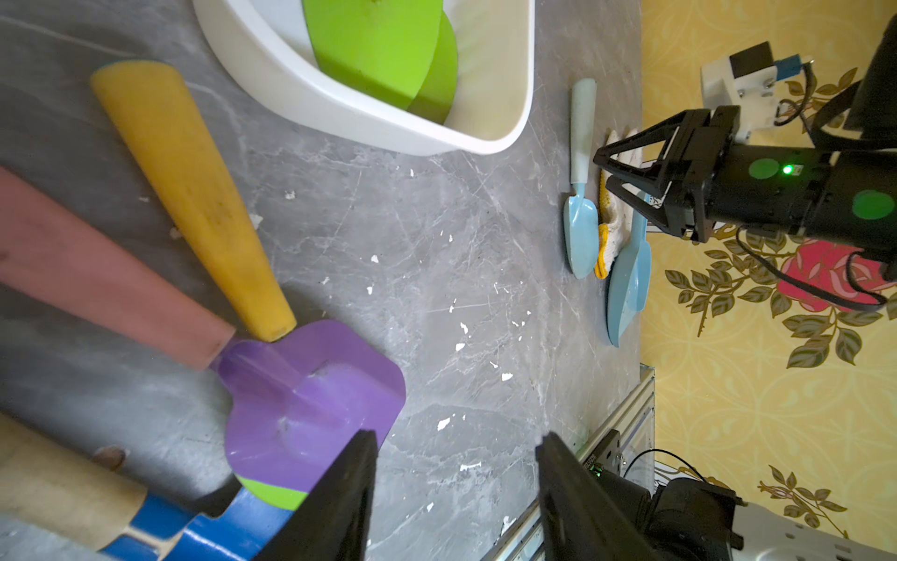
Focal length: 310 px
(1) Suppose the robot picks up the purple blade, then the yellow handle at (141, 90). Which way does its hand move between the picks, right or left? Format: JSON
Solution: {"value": "left"}
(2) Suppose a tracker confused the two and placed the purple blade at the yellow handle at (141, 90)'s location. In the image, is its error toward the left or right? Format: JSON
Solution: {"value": "left"}
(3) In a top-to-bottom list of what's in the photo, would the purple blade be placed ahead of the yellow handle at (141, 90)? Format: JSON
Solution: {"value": "no"}
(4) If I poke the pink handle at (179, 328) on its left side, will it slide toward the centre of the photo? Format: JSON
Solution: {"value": "yes"}
